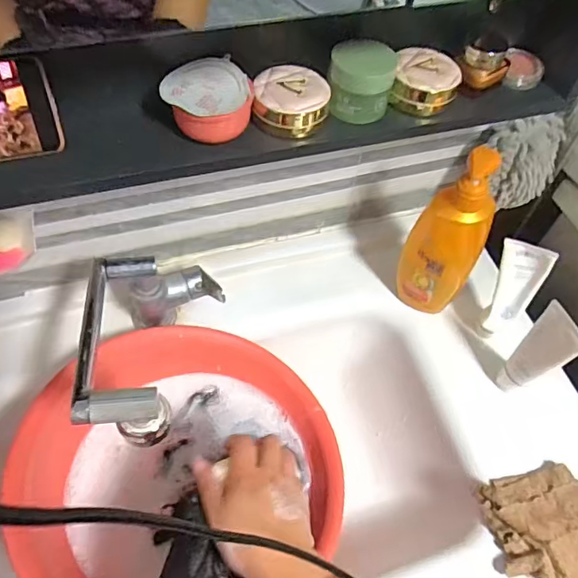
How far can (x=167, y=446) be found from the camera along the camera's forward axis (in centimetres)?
65.7

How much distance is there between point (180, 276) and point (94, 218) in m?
0.122

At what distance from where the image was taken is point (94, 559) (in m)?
0.600

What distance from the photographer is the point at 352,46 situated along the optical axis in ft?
1.570

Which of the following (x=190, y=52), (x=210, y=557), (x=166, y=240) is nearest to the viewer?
(x=210, y=557)

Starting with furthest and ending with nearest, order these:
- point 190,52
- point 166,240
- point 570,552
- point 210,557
1. point 166,240
2. point 570,552
3. point 190,52
4. point 210,557

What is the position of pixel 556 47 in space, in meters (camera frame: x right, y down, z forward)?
(0.271, -0.246, 0.526)

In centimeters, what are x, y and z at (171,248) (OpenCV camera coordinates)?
(-16.0, -5.5, 70.7)

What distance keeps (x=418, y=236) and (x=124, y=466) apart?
458mm

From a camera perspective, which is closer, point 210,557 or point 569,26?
point 210,557

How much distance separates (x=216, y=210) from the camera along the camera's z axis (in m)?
0.671

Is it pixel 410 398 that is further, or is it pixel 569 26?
pixel 410 398

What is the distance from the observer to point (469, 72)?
513 mm

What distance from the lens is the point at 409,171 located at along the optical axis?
72.1 cm

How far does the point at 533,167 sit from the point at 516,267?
0.140 metres

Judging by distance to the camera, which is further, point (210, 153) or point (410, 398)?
point (410, 398)

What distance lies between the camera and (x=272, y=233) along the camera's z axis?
28.65 inches

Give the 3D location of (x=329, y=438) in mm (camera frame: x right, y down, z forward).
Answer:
(51, 192, 666)

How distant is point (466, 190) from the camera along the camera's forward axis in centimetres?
55.5

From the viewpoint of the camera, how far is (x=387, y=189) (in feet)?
2.461

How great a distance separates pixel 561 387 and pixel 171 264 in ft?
1.789

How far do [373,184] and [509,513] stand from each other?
0.443 m

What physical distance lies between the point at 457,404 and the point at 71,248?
530 mm
